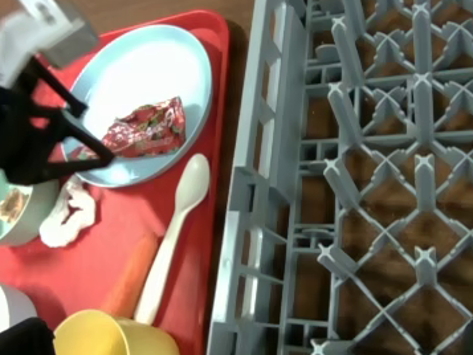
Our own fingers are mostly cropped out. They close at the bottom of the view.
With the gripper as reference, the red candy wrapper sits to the left.
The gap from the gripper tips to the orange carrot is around 30.0 cm.
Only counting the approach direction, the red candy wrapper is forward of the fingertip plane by 32.5 cm.
